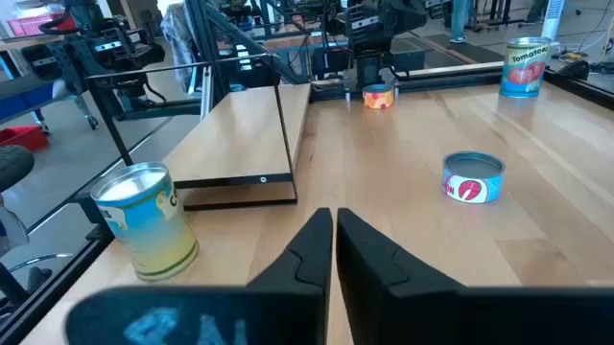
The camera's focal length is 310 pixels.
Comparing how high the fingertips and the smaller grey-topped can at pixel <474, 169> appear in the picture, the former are lower.
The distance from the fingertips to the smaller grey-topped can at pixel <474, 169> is 0.312 metres.
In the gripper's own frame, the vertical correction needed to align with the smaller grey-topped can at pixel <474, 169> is 0.069 metres down.
